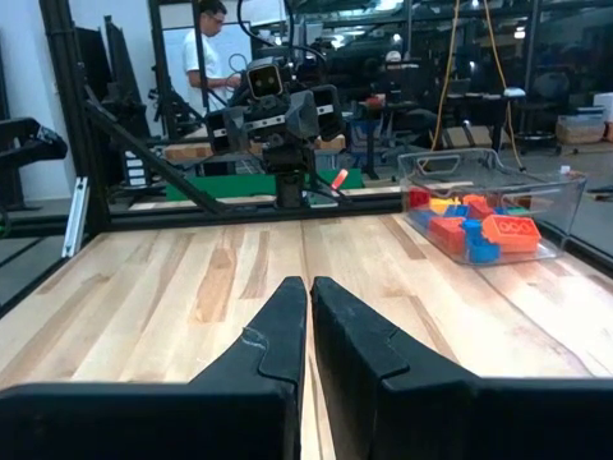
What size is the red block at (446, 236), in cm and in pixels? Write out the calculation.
Physical size ≈ 5.0 cm
Edge pixels: (446, 217), (446, 251)
Apparent size = 251 - 217 = 34 px
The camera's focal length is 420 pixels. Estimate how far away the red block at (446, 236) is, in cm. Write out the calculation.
Distance = focal length * physical size / apparent size = 420 * 5.0 / 34 = 61.8 cm
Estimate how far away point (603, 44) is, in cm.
439.3
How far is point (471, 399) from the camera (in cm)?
3.9
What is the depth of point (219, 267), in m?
0.596
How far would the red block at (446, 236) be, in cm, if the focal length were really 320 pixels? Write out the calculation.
Distance = focal length * physical size / apparent size = 320 * 5.0 / 34 = 47.1 cm
